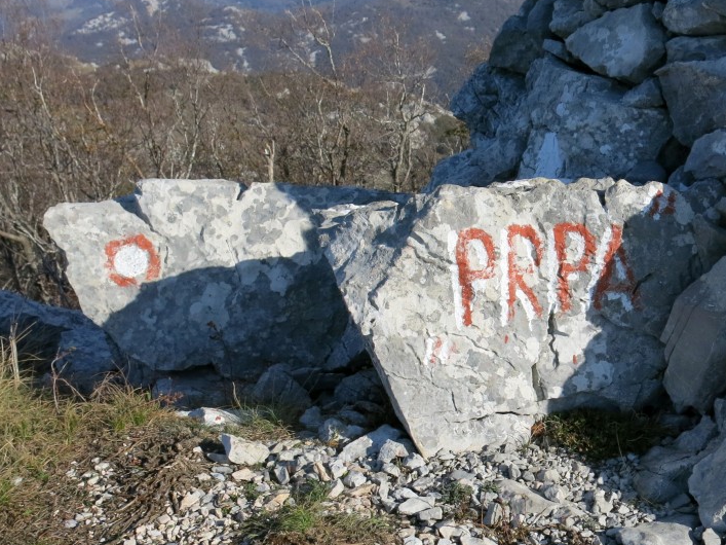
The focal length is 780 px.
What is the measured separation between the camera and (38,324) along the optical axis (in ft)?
19.4

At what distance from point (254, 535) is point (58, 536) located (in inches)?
34.4

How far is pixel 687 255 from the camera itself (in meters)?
4.07

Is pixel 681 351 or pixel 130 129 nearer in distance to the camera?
pixel 681 351

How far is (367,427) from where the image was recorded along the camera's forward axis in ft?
13.8

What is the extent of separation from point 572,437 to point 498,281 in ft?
2.81

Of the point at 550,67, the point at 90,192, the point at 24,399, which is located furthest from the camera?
the point at 90,192

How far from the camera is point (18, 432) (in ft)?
13.5

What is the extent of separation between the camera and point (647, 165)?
486 centimetres

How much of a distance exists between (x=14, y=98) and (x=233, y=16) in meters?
8.49

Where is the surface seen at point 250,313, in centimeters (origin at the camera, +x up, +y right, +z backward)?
(-26, -71, -498)

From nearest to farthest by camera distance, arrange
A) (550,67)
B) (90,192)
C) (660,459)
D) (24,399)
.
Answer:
(660,459) → (24,399) → (550,67) → (90,192)

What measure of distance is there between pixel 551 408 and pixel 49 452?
2569mm

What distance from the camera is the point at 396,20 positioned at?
14608 millimetres

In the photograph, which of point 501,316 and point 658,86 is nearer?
point 501,316

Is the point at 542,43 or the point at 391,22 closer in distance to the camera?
the point at 542,43

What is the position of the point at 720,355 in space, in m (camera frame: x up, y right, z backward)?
(-0.40, 1.72, -3.73)

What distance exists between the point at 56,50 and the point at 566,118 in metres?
9.66

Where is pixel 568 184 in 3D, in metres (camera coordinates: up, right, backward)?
(0.46, 1.08, -4.09)

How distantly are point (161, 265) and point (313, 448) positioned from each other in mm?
1617

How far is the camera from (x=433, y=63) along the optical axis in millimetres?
14662

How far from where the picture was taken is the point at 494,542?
325cm

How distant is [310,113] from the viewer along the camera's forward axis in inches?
456
